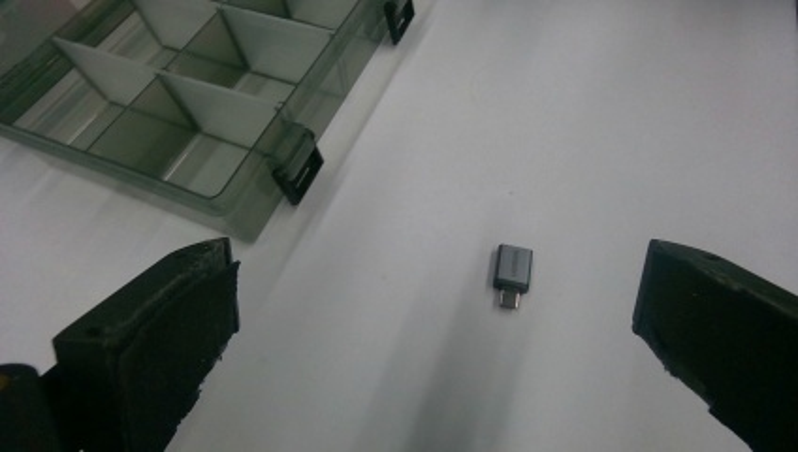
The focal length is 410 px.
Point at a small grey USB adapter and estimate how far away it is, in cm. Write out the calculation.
Location: (514, 258)
Opposite edges: (509, 308), (515, 248)
Apparent size = √((515 − 509)² + (308 − 248)²) = 60 px
Real size ≈ 2.5 cm
Depth = focal length × real size ÷ apparent size = 410 × 2.5 ÷ 60 = 17.1 cm
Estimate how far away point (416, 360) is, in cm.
16.3
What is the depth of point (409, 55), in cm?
24.0
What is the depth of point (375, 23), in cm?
22.3
